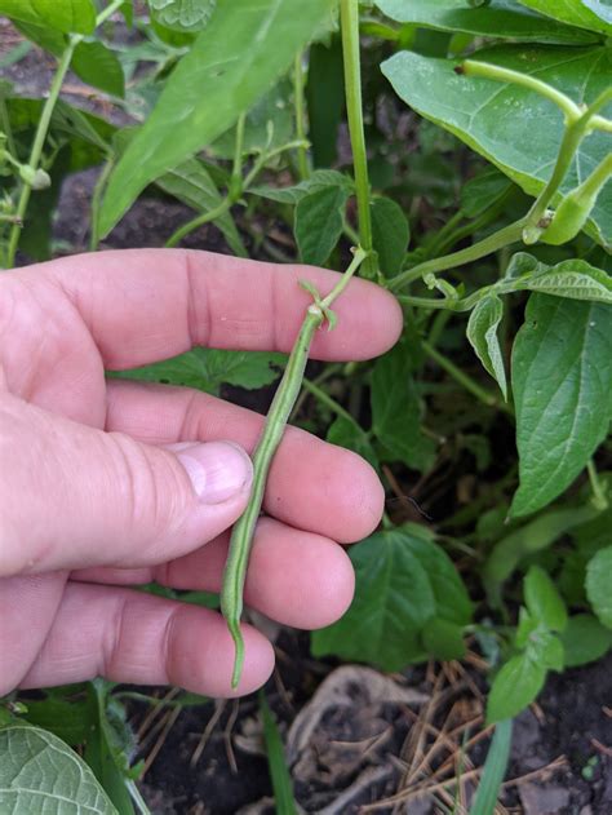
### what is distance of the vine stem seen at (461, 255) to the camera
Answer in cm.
Roughly 28.1 centimeters.

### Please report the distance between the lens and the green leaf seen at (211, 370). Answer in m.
Roughly 0.341 meters.

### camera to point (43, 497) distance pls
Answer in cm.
Roughly 25.3 centimeters.

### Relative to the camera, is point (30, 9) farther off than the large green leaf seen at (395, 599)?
No.

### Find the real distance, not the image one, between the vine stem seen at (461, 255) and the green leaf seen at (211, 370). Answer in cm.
Roughly 9.0 centimeters.

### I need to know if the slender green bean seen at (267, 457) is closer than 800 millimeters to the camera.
Yes.

